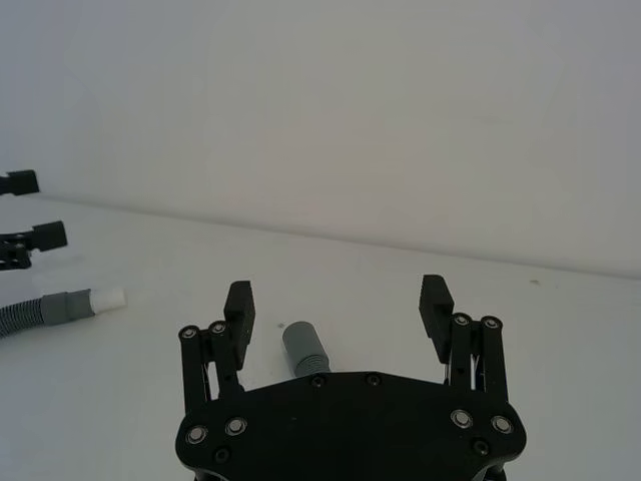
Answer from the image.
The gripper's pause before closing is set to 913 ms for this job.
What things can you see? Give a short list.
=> Black gripper, grey hose ends, black jaws at left, pale surface, wall.
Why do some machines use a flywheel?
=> A flywheel stores rotational energy and helps keep the machine's speed steady.
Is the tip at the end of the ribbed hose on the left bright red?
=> No, it's white.
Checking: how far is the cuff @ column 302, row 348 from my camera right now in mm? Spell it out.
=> two hundred sixty-four millimetres
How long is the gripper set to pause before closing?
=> The pause before closing is set to 913 ms.
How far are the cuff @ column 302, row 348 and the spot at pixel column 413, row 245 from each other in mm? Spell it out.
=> two hundred one millimetres
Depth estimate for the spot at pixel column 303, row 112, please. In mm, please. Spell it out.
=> three hundred seventy millimetres
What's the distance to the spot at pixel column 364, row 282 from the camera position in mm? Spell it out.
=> three hundred seventy-eight millimetres
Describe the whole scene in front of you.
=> My black two-fingered gripper is open over a plain pale surface with a pale wall behind it. A grey hose end lies just beyond the gripper, and a ribbed grey hose with a pale tip comes in from the left. Parts of another black gripper-like device show at the left edge.
